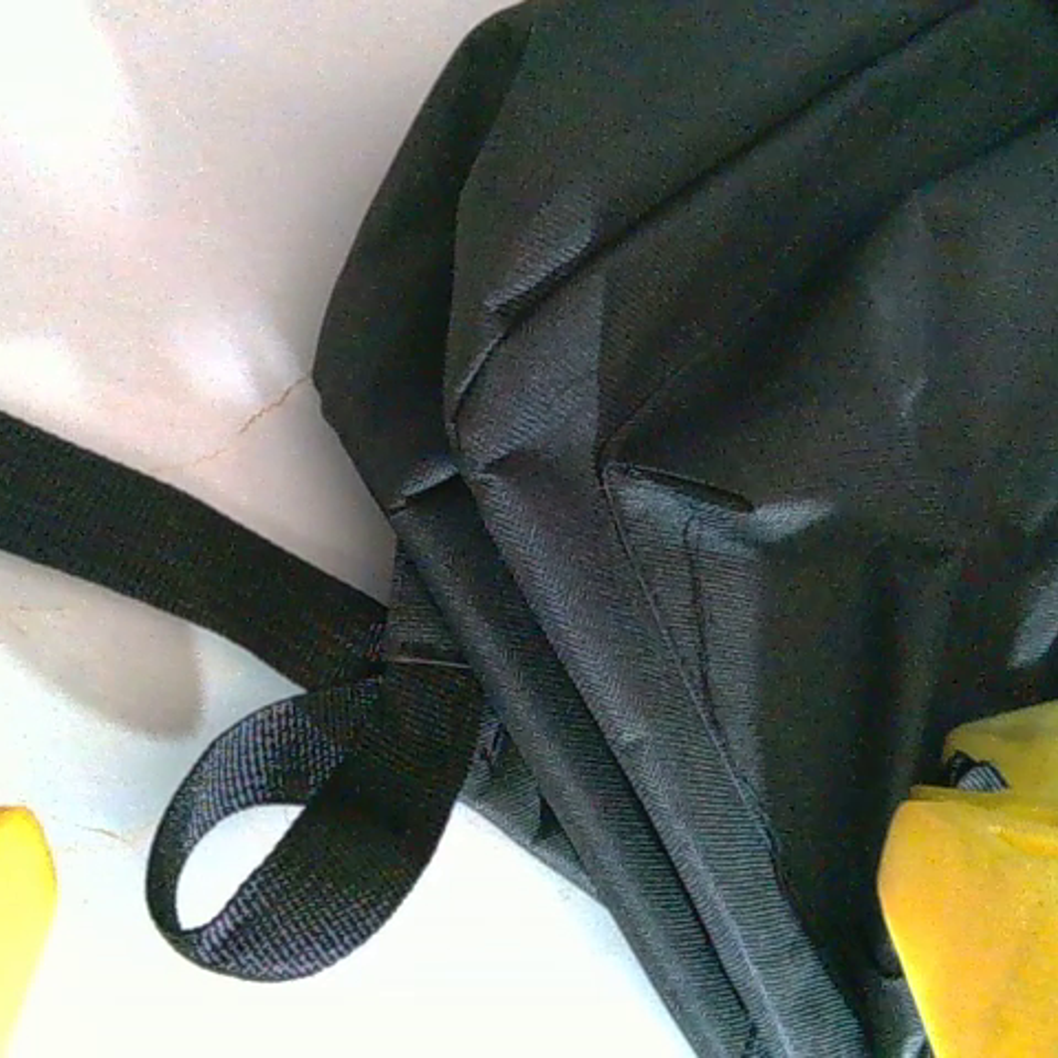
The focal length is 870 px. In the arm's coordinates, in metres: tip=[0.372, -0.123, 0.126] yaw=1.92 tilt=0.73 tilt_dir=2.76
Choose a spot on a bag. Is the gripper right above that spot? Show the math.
Bag: pixel (737, 358)
Going straight down, the gripper lands at: (230, 735)
Error right in the image ~ 0.093 m
Error up in the image ~ 0.076 m
Image right, in the arm's axes = (cos(yaw), sin(yaw)) = (cos(1.92), sin(1.92)) = (-0.342, 0.940)
Image up, in the arm's axes = (-sin(yaw), cos(yaw)) = (-0.940, -0.342)
Move = error right * image right + error up * image up = 0.093 * (-0.342, 0.940) + 0.076 * (-0.940, -0.342) = (-0.103, 0.061) m
New position = tip + move = (0.372, -0.123) + (-0.103, 0.061) = (0.269, -0.062) m
Distance to move = sqrt((-0.103)**2 + 0.061**2) = 0.120 m
Lined up (within 0.02 m)? 0.120 >= 0.02, so no
